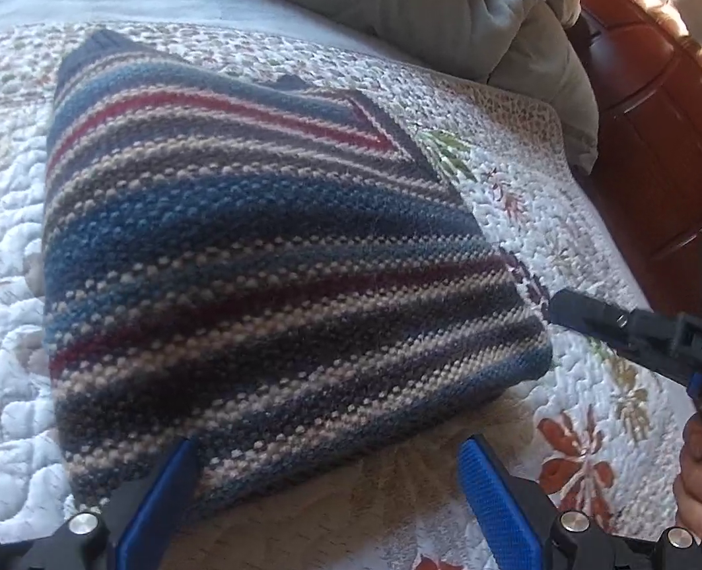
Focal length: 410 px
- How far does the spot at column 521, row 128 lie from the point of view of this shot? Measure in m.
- 0.663 m
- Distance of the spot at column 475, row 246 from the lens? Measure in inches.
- 9.1 in
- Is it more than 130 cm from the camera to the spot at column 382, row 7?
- Nope
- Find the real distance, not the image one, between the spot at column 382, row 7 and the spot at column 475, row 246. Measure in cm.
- 51.7 cm
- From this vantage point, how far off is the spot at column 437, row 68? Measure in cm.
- 61.4 cm
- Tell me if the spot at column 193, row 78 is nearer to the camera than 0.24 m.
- Yep
